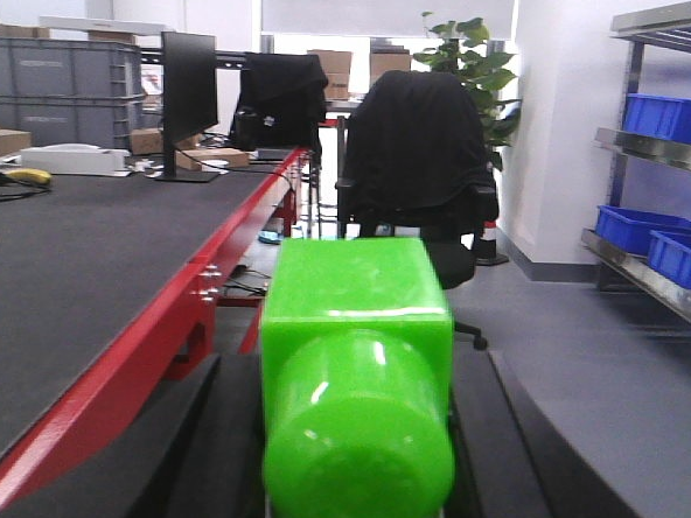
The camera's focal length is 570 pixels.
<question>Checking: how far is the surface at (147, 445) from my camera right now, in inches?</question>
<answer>3.3 inches</answer>
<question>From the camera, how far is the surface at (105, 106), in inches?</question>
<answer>85.4 inches</answer>
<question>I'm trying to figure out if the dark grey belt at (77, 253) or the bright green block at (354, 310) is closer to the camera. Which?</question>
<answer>the bright green block</answer>
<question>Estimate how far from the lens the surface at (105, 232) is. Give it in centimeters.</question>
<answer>125.9 centimeters</answer>
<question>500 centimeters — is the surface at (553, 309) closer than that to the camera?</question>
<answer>yes</answer>
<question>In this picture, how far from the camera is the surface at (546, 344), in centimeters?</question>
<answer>235.8 centimeters</answer>
